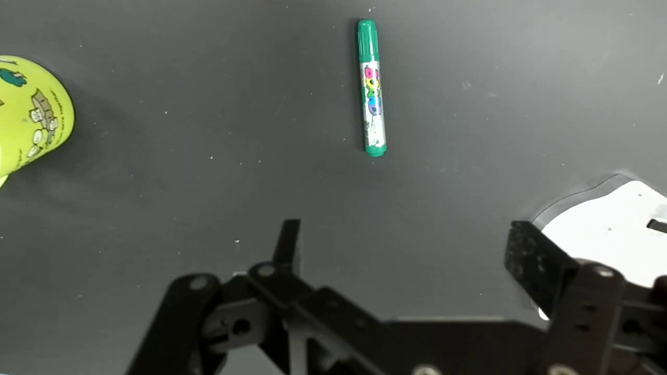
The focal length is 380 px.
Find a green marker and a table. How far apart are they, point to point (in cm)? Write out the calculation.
Green marker: pixel (372, 94), depth ≈ 33.7 cm
Table: pixel (234, 183), depth ≈ 38.1 cm
Gap in the image plane ≈ 15.5 cm
Depth gap = 38.1 − 33.7 = 4.4 cm
Straight-line distance = √(gap in the image plane² + depth gap²) = √(15.5² + 4.4²) = 16.1 cm
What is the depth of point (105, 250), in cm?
40.0
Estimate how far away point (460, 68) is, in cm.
35.4
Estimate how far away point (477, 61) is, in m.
0.35
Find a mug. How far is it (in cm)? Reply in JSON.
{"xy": [33, 117], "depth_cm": 28.8}
